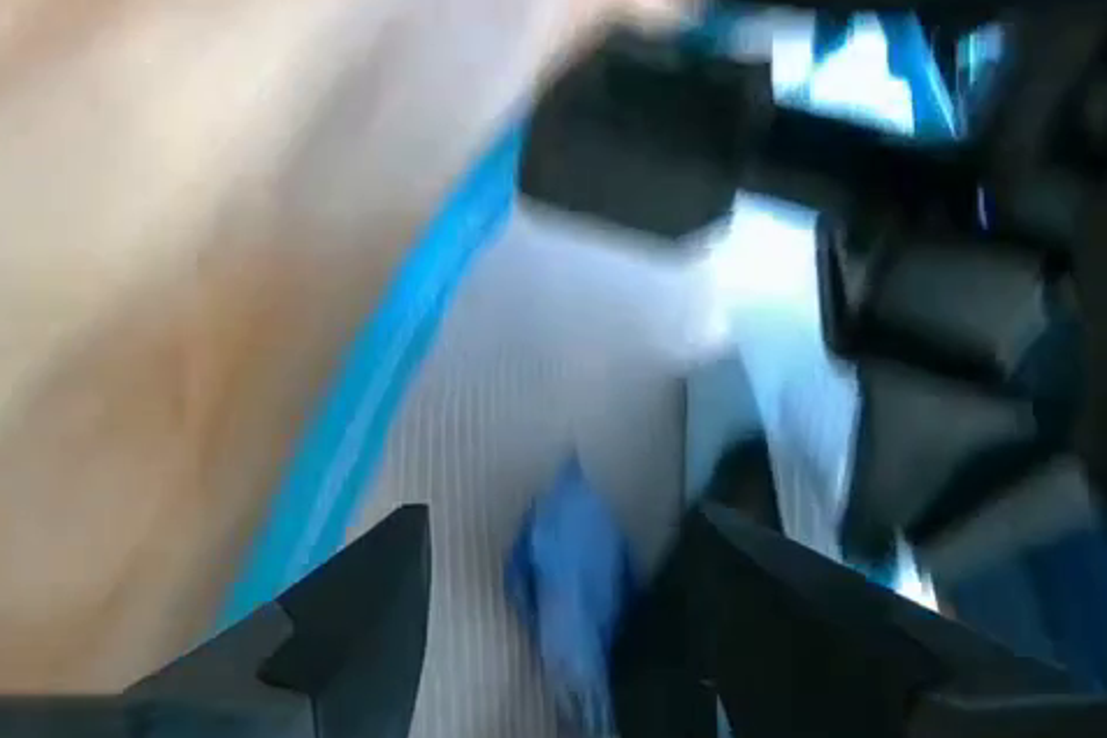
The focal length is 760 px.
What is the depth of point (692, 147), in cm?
10.5
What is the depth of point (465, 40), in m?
0.179
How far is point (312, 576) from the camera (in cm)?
7.9
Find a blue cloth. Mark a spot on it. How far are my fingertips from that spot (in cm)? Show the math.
Where the fingertips would meet: at (568, 537), depth ≈ 10.9 cm
Blue cloth: at (569, 567), depth ≈ 16.3 cm
Ahead = object depth − fingertip depth = 16.3 − 10.9 = 5.4 cm
Right of the fingertips ≈ 0.5 cm
Down from the fingertips ≈ 1.6 cm
Distance = √(ahead² + right² + down²) = √(5.4² + 0.5² + 1.6²) = 5.7 cm
